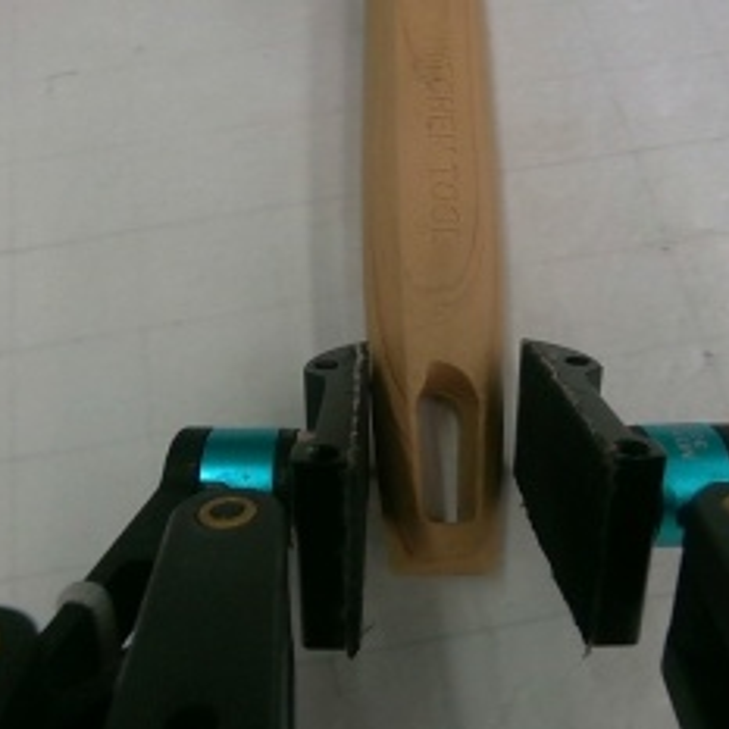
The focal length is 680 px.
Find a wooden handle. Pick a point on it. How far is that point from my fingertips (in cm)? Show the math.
Where the fingertips would meet: pixel (428, 414), depth ≈ 11.2 cm
Wooden handle: pixel (427, 179), depth ≈ 9.8 cm
Forward = object depth - fingertip depth = 9.8 - 11.2 = -1.4 cm
Right of the fingertips ≈ -0.1 cm
Down from the fingertips ≈ -3.5 cm
Total distance = √(forward² + right² + down²) = √((-1.4)² + (-0.1)² + (-3.5)²) = 3.8 cm
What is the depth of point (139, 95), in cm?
13.6
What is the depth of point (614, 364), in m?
0.115
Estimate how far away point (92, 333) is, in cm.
11.9
